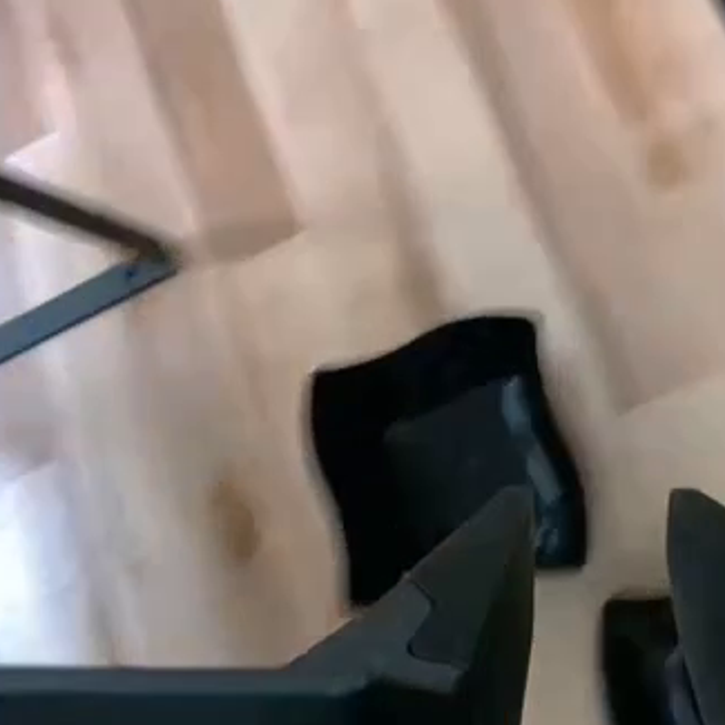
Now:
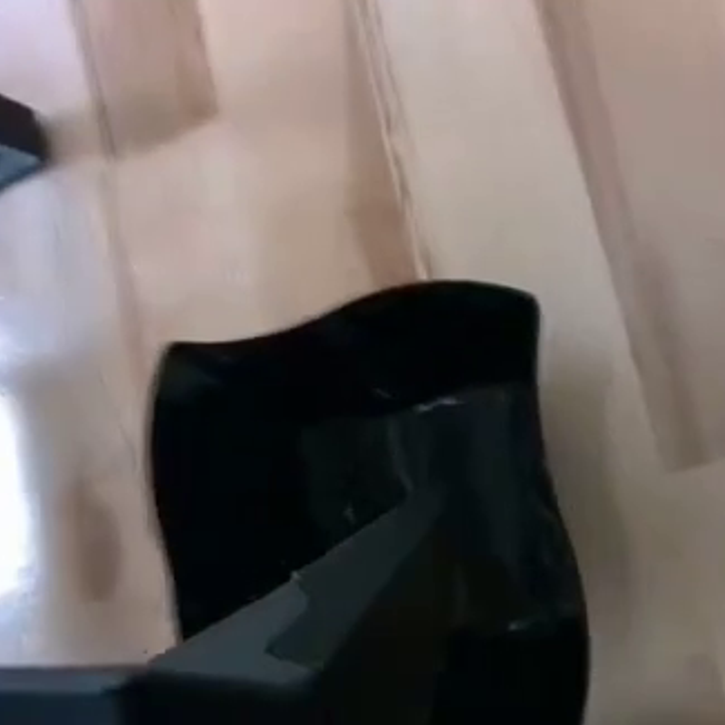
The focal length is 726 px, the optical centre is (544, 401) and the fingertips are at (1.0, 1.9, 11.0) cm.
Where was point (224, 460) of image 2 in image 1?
[350, 444]
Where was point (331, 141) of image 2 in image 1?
[385, 240]
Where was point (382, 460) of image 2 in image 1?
[446, 435]
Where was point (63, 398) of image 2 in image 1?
[203, 426]
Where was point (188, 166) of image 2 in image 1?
[285, 263]
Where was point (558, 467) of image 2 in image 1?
[558, 423]
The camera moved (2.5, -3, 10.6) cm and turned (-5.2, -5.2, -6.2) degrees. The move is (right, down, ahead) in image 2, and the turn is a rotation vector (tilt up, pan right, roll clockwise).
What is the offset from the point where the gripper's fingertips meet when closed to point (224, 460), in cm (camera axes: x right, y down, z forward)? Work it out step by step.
Match in image 1: (350, 444)
Lens distortion: small
Corrected for the turn = (350, 444) rotated by (5.2, 5.2, 6.2) degrees = (419, 361)
Parallax in x = 419 - 224 = 195 px
Pixels from centre = 419 - 544 = -125 px
Depth = (focal length * move right - pixels from centre * move ahead) / parallax = (726 * 2.5 - (-125) * 10.6) / 195 = (1815 - (-1325)) / 195 = 3140 / 195 = 16.1 cm
Right of the camera = (x - centre x) * depth / focal length = (224 - 544) * 16.1 / 726 = -7.1 cm
Down from the camera = (y - centre y) * depth / focal length = (460 - 401) * 16.1 / 726 = 1.3 cm
Offset = (right, down, depth) - fingertips = (-7.1, 1.3, 16.1) - (1.0, 1.9, 11.0) = (-8.1, -0.6, 5.1) cm
Between the fingers? no
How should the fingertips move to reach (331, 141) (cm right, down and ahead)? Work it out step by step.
Match in image 1: (385, 240)
Lens distortion: small
Corrected for the turn = (385, 240) rotated by (5.2, 5.2, 6.2) degrees = (472, 159)
Parallax in x = 472 - 331 = 141 px
Pixels from centre = 472 - 544 = -72 px
Depth = (focal length * move right - pixels from centre * move ahead) / parallax = (726 * 2.5 - (-72) * 10.6) / 141 = (1815 - (-763.2)) / 141 = 2578.2 / 141 = 18.3 cm
Right of the camera = (x - centre x) * depth / focal length = (331 - 544) * 18.3 / 726 = -5.4 cm
Down from the camera = (y - centre y) * depth / focal length = (141 - 401) * 18.3 / 726 = -6.6 cm
Offset = (right, down, depth) - fingertips = (-5.4, -6.6, 18.3) - (1.0, 1.9, 11.0) = (-6.4, -8.5, 7.3) cm
Between the fingers? no
